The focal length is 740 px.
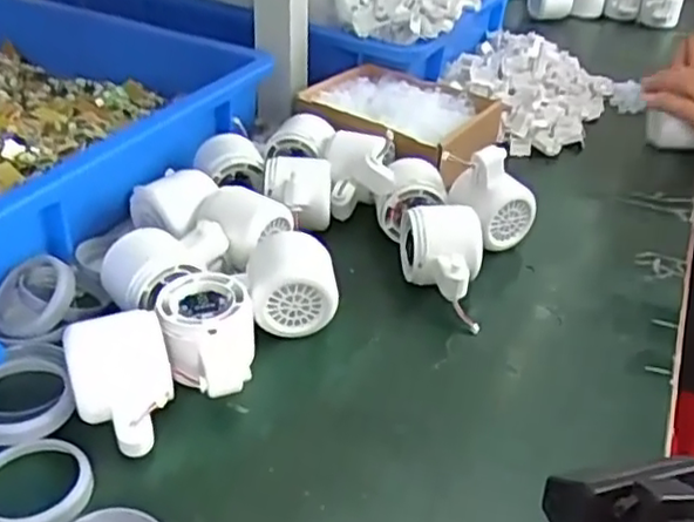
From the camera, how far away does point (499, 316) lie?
1.740 ft

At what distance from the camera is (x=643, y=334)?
520mm

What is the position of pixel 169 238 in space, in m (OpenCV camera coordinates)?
(-0.122, -0.015, 0.519)

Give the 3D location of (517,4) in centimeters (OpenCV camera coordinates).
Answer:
(31.6, -47.5, 136.0)

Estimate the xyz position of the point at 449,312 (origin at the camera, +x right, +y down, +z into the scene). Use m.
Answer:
(0.075, 0.038, 0.532)

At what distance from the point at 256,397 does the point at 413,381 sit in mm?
101

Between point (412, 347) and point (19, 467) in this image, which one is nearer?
point (19, 467)

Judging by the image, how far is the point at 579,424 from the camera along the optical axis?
45.0 cm

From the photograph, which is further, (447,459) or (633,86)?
(633,86)

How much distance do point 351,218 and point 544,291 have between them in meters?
0.182

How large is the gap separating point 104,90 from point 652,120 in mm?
579

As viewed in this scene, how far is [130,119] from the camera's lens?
0.766 m

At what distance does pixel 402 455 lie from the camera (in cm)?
43.2

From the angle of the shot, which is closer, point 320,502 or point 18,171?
point 320,502

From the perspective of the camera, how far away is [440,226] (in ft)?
1.769

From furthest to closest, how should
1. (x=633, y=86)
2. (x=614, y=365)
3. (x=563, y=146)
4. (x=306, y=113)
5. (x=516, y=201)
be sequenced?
(x=633, y=86) > (x=563, y=146) > (x=306, y=113) > (x=516, y=201) > (x=614, y=365)

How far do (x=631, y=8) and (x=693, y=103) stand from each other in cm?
61.5

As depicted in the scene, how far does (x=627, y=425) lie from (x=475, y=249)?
0.163 m

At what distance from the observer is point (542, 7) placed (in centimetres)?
118.8

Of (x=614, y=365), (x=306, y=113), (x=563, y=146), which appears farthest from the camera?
(x=563, y=146)

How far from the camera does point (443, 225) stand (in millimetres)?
541

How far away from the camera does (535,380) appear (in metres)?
0.478

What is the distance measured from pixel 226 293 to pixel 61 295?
0.384ft
